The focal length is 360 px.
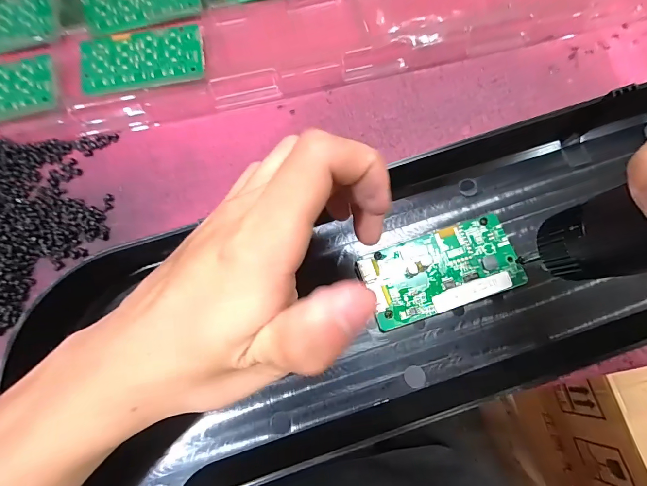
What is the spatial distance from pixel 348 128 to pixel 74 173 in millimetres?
201

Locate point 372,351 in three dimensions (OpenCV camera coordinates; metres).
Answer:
(0.030, 0.065, 0.217)

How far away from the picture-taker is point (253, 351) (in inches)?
4.75

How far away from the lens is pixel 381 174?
0.13 meters

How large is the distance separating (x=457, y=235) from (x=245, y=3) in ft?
0.83

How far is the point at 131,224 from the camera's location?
0.24 meters

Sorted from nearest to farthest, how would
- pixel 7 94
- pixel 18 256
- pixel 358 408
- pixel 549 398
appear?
pixel 358 408
pixel 18 256
pixel 7 94
pixel 549 398

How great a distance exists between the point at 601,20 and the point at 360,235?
0.976 feet

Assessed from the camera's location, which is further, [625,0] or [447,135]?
[625,0]

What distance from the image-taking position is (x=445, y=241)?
228 millimetres

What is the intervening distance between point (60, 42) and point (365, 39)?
0.24 meters

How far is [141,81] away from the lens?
0.897 feet

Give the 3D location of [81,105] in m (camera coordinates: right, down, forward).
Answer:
(-0.178, -0.101, 0.266)

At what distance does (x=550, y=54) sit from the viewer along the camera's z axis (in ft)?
0.93

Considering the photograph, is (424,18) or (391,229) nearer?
(391,229)

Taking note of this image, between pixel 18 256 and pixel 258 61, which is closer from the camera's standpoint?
pixel 18 256

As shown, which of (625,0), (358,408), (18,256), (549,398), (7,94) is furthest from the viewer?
(549,398)

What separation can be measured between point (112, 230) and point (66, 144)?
0.08m

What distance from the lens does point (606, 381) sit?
1.449 ft

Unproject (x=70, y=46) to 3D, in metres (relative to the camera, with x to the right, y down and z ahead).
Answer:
(-0.198, -0.154, 0.282)

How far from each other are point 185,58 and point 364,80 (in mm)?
139

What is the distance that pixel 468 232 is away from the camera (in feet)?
0.75

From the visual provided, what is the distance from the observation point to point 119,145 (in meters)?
0.26
